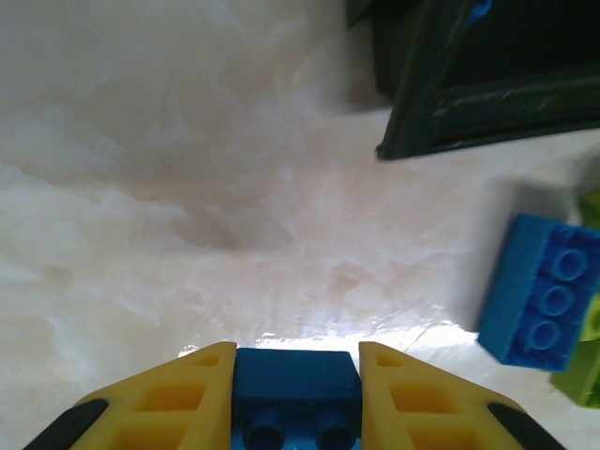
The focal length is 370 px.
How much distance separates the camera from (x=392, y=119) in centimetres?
11.0

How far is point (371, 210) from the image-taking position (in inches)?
6.28

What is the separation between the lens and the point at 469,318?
17.6 cm

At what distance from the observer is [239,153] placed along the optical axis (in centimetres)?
14.9

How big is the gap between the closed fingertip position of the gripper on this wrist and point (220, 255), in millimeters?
74

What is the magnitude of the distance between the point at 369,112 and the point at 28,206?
142 mm

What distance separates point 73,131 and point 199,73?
53 mm

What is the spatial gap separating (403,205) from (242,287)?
0.079 m

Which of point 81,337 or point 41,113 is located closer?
point 41,113

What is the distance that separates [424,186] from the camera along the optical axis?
0.159 metres

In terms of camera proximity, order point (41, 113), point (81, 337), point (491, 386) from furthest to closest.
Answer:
1. point (491, 386)
2. point (81, 337)
3. point (41, 113)

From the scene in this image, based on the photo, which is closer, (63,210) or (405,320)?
(63,210)

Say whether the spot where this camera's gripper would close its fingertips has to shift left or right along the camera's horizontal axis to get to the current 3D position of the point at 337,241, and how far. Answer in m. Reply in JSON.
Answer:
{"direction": "right", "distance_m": 0.018}

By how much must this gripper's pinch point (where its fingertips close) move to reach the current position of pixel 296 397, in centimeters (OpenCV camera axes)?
(0.0, 0.2, -1.6)

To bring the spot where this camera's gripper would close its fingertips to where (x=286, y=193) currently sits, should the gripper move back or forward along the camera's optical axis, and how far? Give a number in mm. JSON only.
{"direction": "forward", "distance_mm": 60}

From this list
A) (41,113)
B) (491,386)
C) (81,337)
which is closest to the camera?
(41,113)

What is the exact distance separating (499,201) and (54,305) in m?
0.199

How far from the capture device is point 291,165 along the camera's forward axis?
152 mm

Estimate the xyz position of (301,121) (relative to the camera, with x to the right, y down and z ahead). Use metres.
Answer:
(0.003, -0.043, 0.148)

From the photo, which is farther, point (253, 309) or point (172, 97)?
point (253, 309)

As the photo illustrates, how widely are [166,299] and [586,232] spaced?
0.176 meters

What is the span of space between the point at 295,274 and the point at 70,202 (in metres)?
0.096

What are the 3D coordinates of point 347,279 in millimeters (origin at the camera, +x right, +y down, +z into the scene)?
(24, 23, 165)

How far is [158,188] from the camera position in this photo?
149 millimetres

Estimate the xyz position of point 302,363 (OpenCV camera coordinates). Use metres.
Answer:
(0.002, 0.032, 0.088)

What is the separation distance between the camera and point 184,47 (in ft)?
0.452

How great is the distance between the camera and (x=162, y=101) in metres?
0.141
